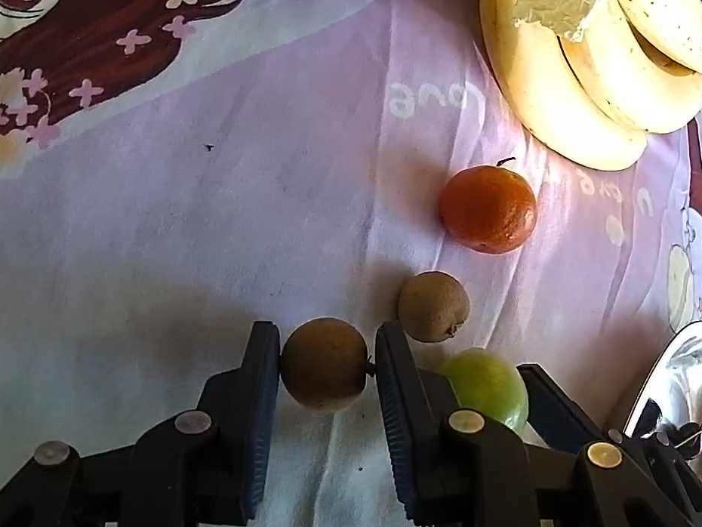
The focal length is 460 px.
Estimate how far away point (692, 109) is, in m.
0.204
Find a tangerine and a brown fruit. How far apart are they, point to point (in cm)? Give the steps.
Tangerine: pixel (490, 207), depth ≈ 15.6 cm
Brown fruit: pixel (322, 364), depth ≈ 11.4 cm
Offset in the image plane ≈ 7.2 cm
Depth offset = 15.6 − 11.4 = 4.2 cm
Distance = √(offset in the image plane² + depth offset²) = √(7.2² + 4.2²) = 8.3 cm
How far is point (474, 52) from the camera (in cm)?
20.0
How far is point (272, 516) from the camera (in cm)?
12.8
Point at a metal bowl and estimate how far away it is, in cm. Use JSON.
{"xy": [691, 384], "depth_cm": 24.5}
